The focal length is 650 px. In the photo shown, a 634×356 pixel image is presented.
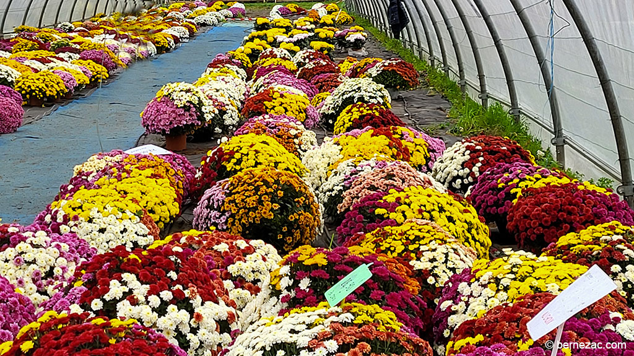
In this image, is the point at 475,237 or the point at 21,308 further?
the point at 475,237

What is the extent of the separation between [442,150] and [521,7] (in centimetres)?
180

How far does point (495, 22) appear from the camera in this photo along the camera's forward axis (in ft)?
27.9

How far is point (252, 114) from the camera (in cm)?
769

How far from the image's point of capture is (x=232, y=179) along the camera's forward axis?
14.8 feet

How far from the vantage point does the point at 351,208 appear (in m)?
4.26

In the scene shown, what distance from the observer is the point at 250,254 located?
3.35 metres

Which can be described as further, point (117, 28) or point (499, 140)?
point (499, 140)

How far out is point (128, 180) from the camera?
4543 millimetres

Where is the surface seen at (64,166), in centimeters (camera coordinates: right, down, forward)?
(-265, -12, 681)

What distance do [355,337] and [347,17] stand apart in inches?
967

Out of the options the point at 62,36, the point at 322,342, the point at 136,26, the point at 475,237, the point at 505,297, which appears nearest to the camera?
the point at 322,342

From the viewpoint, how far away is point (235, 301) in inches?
121

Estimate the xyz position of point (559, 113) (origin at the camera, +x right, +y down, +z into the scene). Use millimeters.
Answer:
(2367, -629, 6340)

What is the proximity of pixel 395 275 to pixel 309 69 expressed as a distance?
869 centimetres

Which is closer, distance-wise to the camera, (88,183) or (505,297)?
(505,297)

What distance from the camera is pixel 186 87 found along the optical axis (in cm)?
729

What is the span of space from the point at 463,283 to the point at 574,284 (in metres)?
1.06

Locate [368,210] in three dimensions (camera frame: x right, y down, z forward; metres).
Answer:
(0.33, 0.20, 4.11)

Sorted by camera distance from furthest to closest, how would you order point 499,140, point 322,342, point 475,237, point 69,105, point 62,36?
point 62,36 → point 69,105 → point 499,140 → point 475,237 → point 322,342

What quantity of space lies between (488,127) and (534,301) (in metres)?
5.60

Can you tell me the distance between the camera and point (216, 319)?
2.70 metres

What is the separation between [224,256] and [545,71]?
176 inches
